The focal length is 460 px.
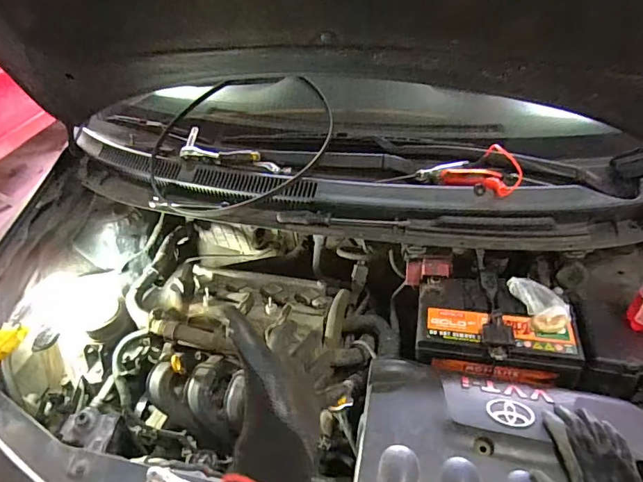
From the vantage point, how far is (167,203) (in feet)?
3.028

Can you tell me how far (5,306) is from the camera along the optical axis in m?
0.928

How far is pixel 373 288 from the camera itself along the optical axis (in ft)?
3.915

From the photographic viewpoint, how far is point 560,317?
2.445ft

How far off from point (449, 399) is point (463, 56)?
21.67 inches

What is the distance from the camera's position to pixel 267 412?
389mm

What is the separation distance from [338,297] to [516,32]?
566 millimetres

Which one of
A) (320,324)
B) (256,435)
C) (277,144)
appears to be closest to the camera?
(256,435)

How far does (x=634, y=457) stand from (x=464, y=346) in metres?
0.253

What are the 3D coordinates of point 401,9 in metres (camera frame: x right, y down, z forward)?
(0.126, -0.367, 0.728)

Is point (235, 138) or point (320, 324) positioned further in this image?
point (235, 138)

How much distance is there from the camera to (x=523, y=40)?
0.715 m

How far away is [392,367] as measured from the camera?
29.29 inches

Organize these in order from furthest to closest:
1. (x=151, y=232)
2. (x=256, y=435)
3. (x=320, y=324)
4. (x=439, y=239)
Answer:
(x=151, y=232), (x=320, y=324), (x=439, y=239), (x=256, y=435)

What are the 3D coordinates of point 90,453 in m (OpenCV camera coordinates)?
(-0.344, 0.317, 0.668)

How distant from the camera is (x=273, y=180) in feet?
2.964

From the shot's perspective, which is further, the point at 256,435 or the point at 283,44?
the point at 283,44

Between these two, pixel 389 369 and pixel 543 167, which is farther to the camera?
pixel 543 167

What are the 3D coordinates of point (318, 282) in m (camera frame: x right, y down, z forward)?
(-0.008, 0.092, 1.016)

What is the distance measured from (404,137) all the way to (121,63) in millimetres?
573

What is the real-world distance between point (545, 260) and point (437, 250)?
205 millimetres

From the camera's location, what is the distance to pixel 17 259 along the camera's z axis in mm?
978

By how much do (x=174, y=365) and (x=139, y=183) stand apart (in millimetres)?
455
